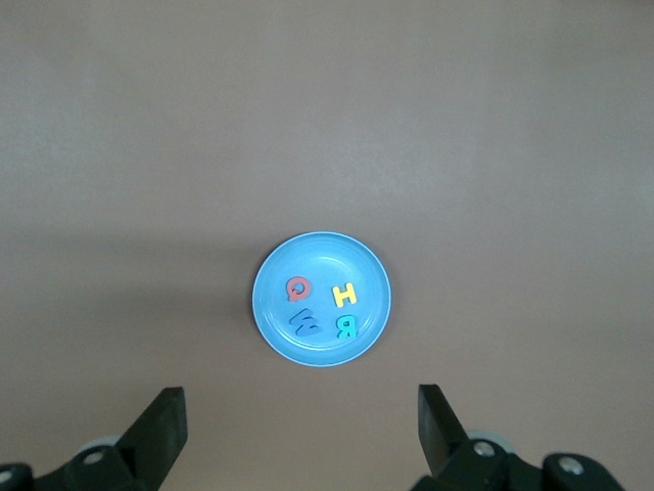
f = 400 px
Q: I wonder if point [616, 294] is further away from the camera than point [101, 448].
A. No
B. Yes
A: B
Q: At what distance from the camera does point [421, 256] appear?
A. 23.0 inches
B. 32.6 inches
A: A
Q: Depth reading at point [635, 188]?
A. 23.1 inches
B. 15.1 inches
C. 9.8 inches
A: A
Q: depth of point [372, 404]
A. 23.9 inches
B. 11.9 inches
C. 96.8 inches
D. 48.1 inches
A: A
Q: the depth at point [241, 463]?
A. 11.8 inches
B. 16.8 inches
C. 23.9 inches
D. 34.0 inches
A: C
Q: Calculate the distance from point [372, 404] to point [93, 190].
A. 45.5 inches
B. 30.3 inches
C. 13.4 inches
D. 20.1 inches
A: D
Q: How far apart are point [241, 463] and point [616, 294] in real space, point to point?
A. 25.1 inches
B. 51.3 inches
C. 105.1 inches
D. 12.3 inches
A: A
